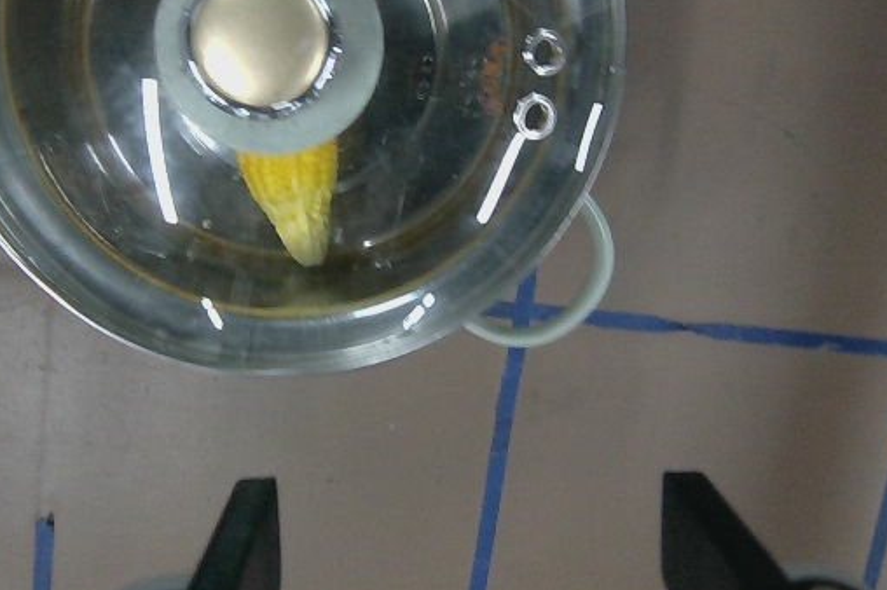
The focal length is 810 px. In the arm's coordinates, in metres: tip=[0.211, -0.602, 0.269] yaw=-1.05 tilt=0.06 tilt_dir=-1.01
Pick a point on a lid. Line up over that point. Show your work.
Lid: at (273, 56)
Where the gripper would land: (415, 325)
Gap right in the image ≈ -0.042 m
Gap up in the image ≈ 0.094 m
Image right, in the arm's axes = (cos(yaw), sin(yaw)) = (cos(-1.05), sin(-1.05)) = (0.498, -0.867)
Image up, in the arm's axes = (-sin(yaw), cos(yaw)) = (0.867, 0.498)
Move = gap right × image right + gap up × image up = -0.042 × (0.498, -0.867) + 0.094 × (0.867, 0.498) = (0.061, 0.083) m
Goal = tip + move = (0.211, -0.602) + (0.061, 0.083) = (0.272, -0.519) m
Length of the move = √(0.061² + 0.083²) = 0.103 m
Lined up already (within 0.02 m)? 0.103 ≥ 0.02, so no
